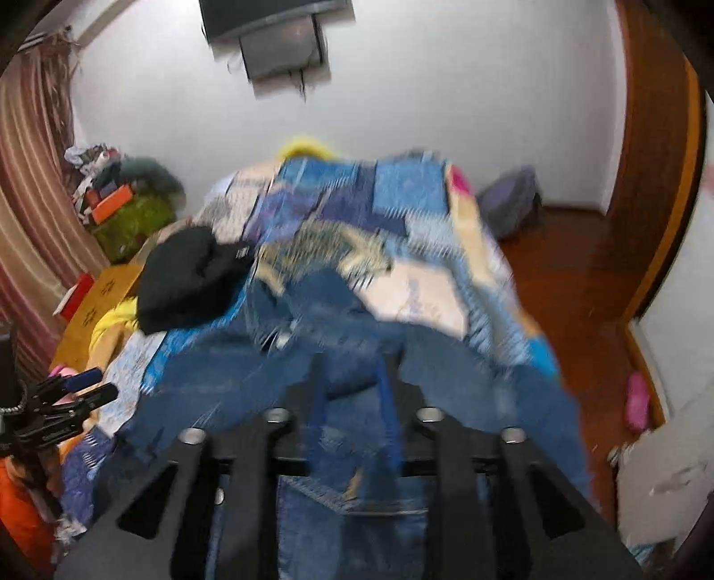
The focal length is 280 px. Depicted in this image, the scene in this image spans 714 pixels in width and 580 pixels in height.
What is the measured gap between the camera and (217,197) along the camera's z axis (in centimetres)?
67.3

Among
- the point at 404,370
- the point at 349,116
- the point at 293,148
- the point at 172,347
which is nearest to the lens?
the point at 404,370

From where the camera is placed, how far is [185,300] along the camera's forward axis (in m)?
0.427

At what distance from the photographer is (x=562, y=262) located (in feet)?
3.581

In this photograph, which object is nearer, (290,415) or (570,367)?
(290,415)

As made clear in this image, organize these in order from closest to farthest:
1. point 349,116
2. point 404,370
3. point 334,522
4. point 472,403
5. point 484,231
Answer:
point 334,522 < point 472,403 < point 404,370 < point 484,231 < point 349,116

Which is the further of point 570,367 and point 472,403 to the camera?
point 570,367

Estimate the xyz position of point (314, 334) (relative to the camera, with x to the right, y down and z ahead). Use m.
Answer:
(-0.038, 0.044, 0.309)

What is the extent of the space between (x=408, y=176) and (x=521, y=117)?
3.596 ft

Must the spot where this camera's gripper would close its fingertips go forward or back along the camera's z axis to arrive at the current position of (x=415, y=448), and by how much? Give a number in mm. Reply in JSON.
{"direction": "back", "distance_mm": 63}

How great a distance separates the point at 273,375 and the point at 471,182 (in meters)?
1.570

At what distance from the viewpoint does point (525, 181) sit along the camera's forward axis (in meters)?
1.055

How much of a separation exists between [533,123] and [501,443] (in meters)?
1.730

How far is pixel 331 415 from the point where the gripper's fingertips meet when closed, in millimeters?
100

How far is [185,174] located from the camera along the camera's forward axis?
1.388 metres

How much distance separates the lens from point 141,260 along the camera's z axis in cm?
93.1

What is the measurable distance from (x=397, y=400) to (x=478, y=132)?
1.573 metres

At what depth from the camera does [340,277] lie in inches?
13.19

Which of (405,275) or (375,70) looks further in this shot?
(375,70)

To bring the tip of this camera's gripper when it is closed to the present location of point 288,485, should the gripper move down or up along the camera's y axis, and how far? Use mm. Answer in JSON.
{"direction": "down", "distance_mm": 101}

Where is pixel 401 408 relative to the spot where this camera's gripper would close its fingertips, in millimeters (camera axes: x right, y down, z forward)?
(16, -1, -47)

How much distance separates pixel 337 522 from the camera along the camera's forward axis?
0.143 meters

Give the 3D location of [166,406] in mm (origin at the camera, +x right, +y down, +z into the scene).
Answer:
(-234, 142, 276)

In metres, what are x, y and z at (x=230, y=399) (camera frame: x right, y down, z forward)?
(-0.118, 0.104, 0.244)

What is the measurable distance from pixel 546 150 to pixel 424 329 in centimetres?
167.4

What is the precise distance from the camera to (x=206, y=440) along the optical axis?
63mm

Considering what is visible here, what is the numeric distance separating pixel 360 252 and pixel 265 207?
0.379 metres
